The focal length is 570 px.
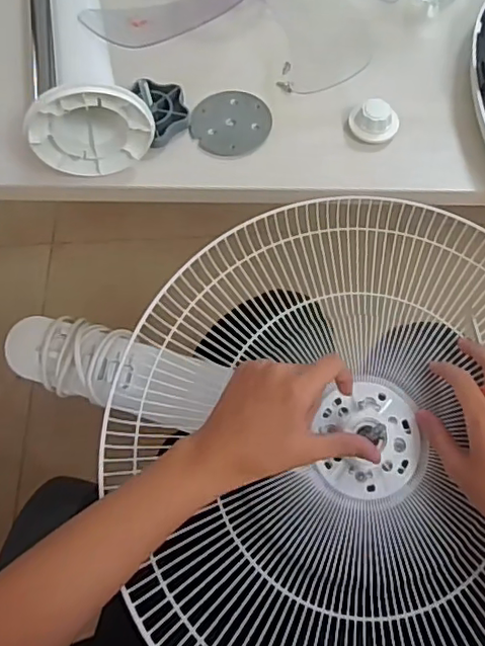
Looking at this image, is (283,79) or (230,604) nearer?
(230,604)

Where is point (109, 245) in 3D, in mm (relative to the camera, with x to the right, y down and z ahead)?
(-309, -192, 1384)

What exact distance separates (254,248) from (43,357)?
0.974 ft

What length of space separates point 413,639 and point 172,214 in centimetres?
102.0

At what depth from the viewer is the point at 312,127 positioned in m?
0.565

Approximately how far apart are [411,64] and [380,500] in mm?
449

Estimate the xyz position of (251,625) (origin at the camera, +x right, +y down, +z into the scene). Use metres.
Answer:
(0.011, 0.235, 0.498)

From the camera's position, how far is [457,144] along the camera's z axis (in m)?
0.557

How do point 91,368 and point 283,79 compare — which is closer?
point 283,79

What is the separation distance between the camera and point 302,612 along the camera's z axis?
503 millimetres

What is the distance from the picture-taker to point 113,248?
1374 mm

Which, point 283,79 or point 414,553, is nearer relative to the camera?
point 414,553

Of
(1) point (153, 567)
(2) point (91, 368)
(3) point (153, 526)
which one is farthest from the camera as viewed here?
(2) point (91, 368)

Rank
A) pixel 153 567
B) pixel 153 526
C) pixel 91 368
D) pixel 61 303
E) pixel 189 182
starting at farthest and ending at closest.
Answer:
pixel 61 303, pixel 91 368, pixel 189 182, pixel 153 567, pixel 153 526

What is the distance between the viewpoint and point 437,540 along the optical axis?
51.3 centimetres

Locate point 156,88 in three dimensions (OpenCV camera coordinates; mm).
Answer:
(-87, -239, 565)

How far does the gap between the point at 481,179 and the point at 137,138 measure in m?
0.337

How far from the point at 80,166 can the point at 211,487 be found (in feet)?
1.025

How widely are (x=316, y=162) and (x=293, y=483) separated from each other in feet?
0.997

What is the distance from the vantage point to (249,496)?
1.744ft

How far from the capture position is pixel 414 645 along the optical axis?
0.486 metres

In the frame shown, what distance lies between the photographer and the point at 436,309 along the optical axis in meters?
0.568

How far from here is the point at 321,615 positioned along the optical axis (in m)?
0.502
